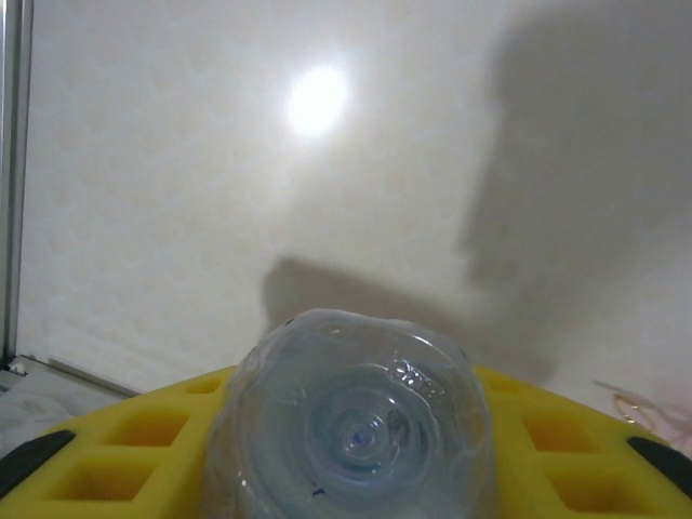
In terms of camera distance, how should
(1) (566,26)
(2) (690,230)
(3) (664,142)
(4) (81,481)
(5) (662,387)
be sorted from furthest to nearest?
1. (5) (662,387)
2. (2) (690,230)
3. (3) (664,142)
4. (1) (566,26)
5. (4) (81,481)

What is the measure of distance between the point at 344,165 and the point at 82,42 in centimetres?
28.8

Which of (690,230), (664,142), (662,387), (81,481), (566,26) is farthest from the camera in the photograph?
(662,387)

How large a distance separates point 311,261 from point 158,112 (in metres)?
0.23

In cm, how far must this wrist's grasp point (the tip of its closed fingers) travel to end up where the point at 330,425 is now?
3.1

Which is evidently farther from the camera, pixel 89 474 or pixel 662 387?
pixel 662 387

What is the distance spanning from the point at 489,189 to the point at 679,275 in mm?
229

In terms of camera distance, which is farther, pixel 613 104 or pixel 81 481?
pixel 613 104

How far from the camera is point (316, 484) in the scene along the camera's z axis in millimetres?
60

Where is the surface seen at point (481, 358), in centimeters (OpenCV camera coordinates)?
(17.1, 12.6, 52.6)

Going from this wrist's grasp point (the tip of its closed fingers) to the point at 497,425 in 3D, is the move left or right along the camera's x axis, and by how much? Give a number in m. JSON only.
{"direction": "right", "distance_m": 0.024}

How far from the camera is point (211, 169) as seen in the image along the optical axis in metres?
0.46

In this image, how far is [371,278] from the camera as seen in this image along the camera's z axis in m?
0.49

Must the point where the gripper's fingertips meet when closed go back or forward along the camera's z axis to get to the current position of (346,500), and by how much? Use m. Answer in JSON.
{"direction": "back", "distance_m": 0.035}

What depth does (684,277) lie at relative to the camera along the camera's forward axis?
0.45 meters

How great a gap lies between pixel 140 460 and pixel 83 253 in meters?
0.55

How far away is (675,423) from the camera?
0.54 m

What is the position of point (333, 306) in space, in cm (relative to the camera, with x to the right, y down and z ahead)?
(-1.3, 5.9, 51.6)

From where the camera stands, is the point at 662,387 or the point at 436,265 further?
the point at 662,387

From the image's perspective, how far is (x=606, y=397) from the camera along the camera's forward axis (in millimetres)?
534

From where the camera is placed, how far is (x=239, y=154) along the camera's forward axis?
0.45 metres

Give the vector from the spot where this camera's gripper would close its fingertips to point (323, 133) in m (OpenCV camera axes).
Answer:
(-0.022, -0.155, 0.331)

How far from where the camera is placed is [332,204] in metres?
0.46

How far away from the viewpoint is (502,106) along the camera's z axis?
0.39 meters

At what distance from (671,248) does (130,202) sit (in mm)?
592

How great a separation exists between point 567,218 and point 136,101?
0.46 metres

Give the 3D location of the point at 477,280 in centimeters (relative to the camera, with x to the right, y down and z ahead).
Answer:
(15.0, 2.6, 47.8)
